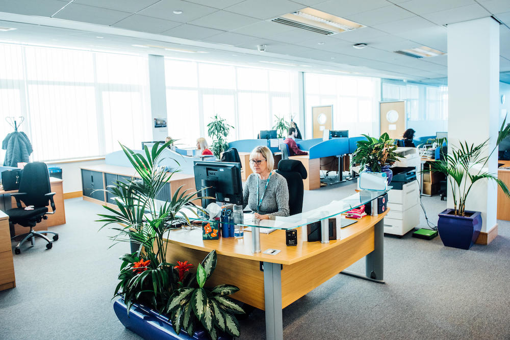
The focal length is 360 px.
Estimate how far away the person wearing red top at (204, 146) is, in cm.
658.6
